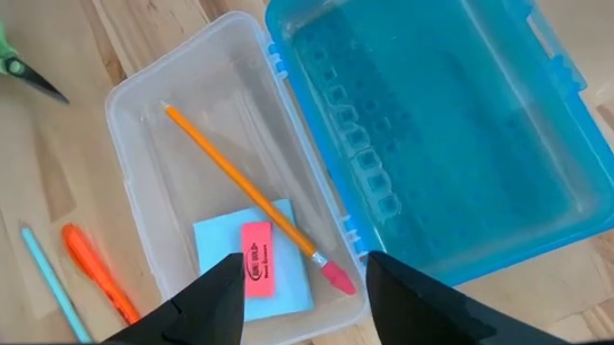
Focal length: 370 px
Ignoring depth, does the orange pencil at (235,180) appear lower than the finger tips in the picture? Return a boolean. False
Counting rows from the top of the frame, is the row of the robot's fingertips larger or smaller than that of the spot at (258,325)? Smaller
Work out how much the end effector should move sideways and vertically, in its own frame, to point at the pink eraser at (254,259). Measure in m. 0.026 metres to the left and 0.069 metres down
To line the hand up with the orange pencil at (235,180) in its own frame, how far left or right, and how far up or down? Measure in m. 0.041 metres to the left and 0.022 metres down
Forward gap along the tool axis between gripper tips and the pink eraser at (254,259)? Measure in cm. 13.0 centimetres
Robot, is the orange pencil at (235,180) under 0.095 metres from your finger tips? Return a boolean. False
